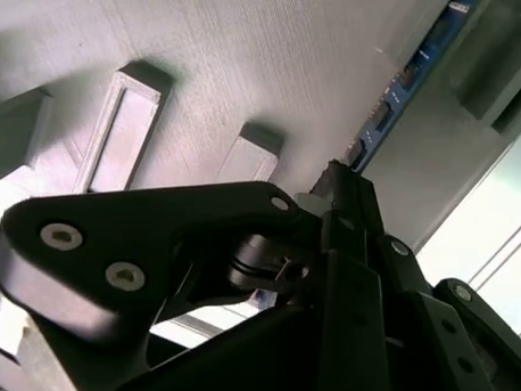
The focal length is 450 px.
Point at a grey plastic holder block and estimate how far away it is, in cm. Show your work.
Position in the image: (139, 89)
Opposite edges: (97, 123), (147, 141)
Size in the image = √((147 − 97)² + (141 − 123)²) = 53 px
Real size ≈ 1.8 cm
Distance = focal length × real size ÷ size in the image = 450 × 1.8 ÷ 53 = 15.3 cm
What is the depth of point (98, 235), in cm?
7.8
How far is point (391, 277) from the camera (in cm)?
11.4
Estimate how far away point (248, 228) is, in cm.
10.5
